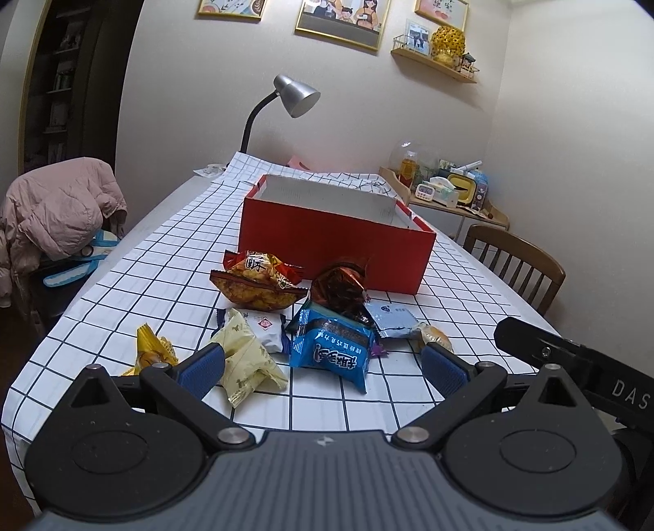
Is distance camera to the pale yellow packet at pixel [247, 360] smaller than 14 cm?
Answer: No.
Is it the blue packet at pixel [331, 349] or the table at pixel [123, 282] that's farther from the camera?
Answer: The table.
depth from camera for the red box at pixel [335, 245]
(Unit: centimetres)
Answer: 41.5 cm.
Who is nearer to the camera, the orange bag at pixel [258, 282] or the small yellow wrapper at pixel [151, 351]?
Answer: The small yellow wrapper.
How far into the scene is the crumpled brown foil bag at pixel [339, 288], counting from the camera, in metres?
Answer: 0.353 m.
